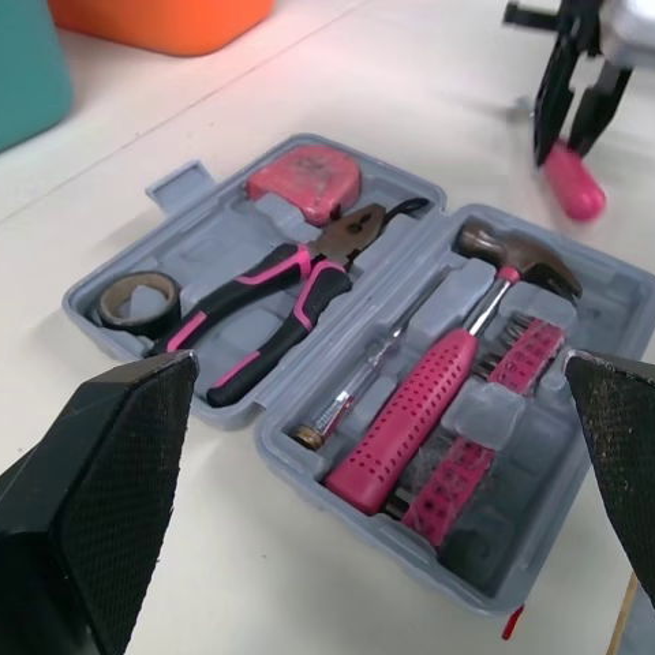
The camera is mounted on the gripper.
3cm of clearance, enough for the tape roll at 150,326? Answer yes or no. No.
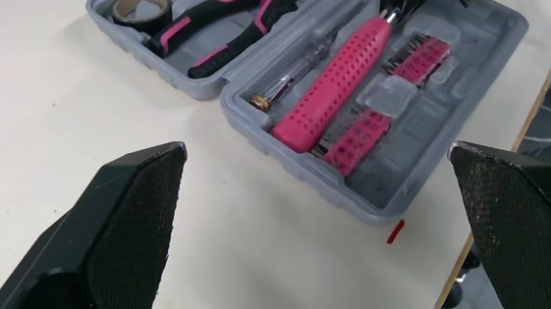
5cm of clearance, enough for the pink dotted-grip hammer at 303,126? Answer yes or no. Yes.
